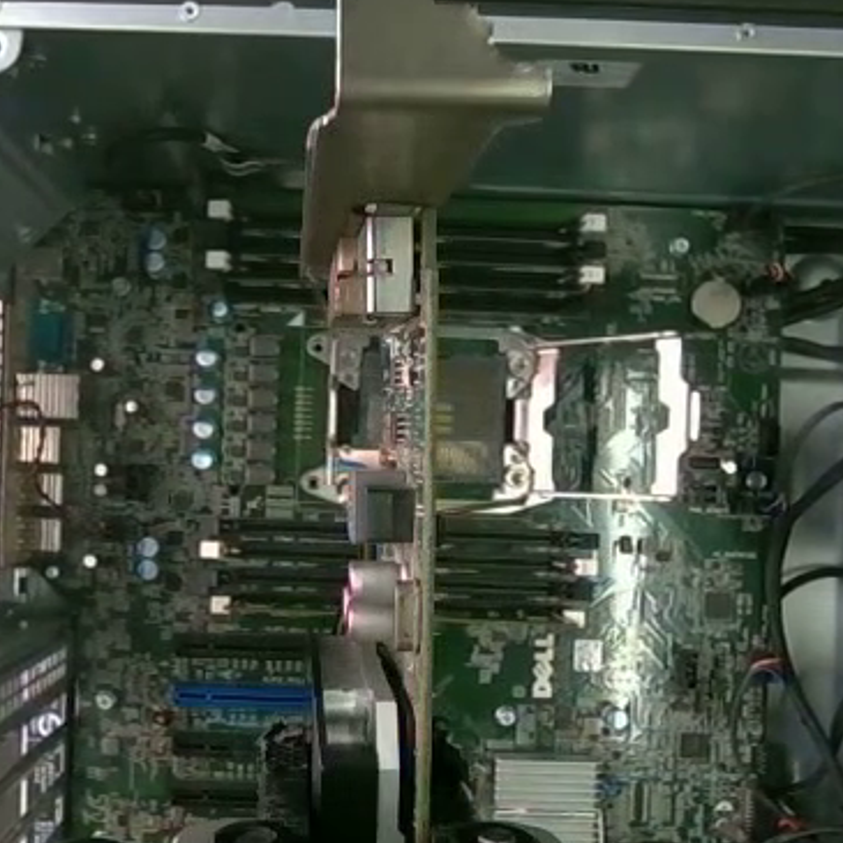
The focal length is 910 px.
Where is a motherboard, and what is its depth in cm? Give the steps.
Location: (594, 414)
Edge pixels: (19, 511), (760, 535)
Span in pixels = √((760 − 19)² + (535 − 511)²) = 741 px
Actual span ≈ 29.8 cm
Distance = focal length × actual span / span in pixels = 910 × 29.8 / 741 = 36.6 cm
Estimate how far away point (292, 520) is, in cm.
37.0
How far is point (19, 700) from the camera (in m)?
0.306
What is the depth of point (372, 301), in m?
0.132
